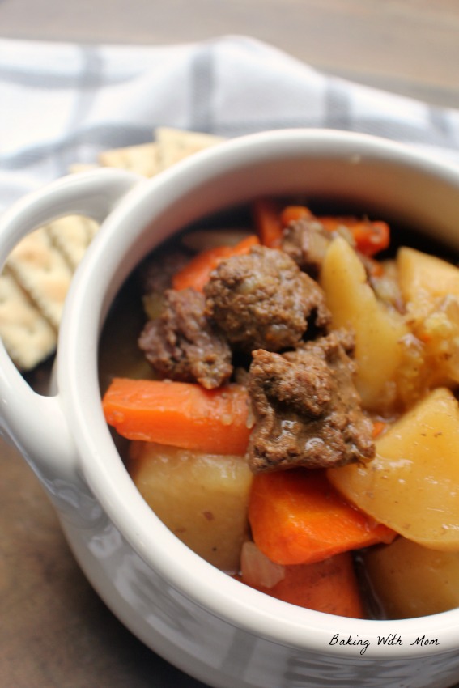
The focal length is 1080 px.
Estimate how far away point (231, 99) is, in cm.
36.1
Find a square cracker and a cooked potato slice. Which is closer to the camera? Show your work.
Square cracker: at (41, 273), depth ≈ 31.2 cm
Cooked potato slice: at (364, 324), depth ≈ 25.0 cm
Comparison: 25.0 < 31.2
Answer: cooked potato slice
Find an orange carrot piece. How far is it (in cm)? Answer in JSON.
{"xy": [180, 414], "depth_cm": 23.8}
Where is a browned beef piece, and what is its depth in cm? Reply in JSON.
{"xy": [307, 408], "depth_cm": 22.6}
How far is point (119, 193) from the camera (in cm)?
24.3
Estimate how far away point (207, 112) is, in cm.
35.9
